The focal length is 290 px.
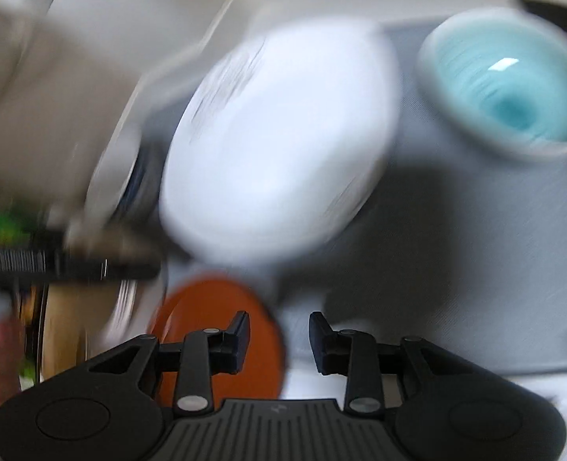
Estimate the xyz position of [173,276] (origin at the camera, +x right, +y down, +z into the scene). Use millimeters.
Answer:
(-108, 44, 275)

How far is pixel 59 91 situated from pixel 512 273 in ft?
1.663

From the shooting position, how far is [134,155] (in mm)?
288

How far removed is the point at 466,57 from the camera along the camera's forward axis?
15.8cm

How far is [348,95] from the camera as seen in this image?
21.1 centimetres

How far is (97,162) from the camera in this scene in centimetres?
35.0

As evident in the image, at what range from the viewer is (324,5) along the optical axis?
29.6cm

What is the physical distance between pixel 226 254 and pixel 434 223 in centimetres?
14.3

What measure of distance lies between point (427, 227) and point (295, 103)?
0.159m

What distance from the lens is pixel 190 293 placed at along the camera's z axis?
201 millimetres

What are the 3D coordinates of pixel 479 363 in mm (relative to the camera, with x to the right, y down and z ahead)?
(112, 74, 128)

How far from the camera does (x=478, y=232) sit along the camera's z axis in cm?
15.0

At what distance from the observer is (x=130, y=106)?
37.5 cm

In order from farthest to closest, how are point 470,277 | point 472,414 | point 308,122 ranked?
point 308,122 > point 470,277 > point 472,414

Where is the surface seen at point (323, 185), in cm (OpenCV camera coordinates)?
(2.8, -3.1, 20.2)

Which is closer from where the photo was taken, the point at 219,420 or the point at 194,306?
the point at 219,420

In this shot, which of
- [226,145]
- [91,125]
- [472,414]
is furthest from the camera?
[91,125]

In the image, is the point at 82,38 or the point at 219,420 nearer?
the point at 219,420

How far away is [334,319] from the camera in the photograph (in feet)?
0.599

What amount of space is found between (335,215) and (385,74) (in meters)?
0.110

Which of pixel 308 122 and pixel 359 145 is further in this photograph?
pixel 308 122

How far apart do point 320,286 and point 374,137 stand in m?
0.105

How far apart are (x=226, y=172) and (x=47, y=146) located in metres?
0.260
